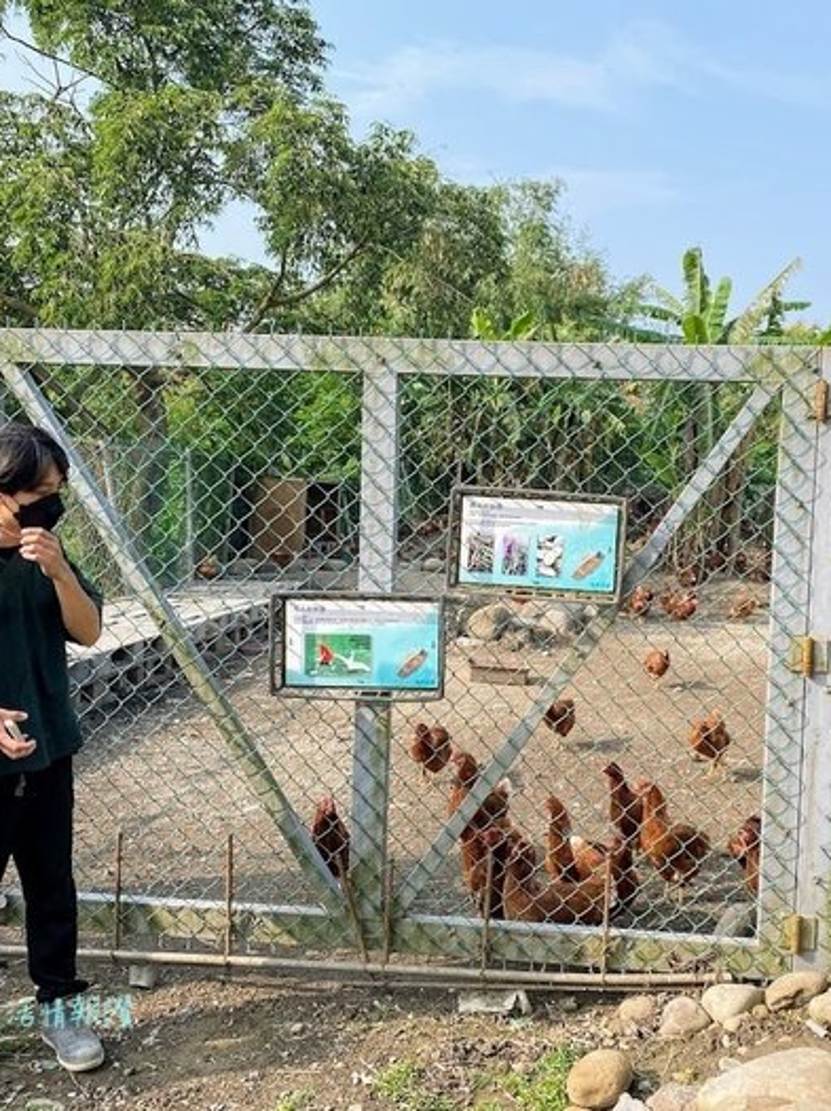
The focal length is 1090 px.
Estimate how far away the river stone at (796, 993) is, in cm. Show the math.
Endpoints: (764, 995), (828, 982)
Actual size: about 16.8 cm
Size in pixels = sqrt((828 - 764)^2 + (995 - 982)^2) = 65 px
Distance = focal length * actual size / size in pixels = 1090 * 16.8 / 65 = 281.7 cm
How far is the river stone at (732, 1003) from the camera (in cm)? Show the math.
Endpoints: (705, 1012), (760, 988)
Actual size: about 15.4 cm
Size in pixels = sqrt((760 - 705)^2 + (1012 - 988)^2) = 60 px
Distance = focal length * actual size / size in pixels = 1090 * 15.4 / 60 = 279.8 cm
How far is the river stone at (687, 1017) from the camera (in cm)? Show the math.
Endpoints: (659, 1021), (711, 1021)
Actual size: about 13.4 cm
Size in pixels = 711 - 659 = 52 px
Distance = focal length * actual size / size in pixels = 1090 * 13.4 / 52 = 280.9 cm
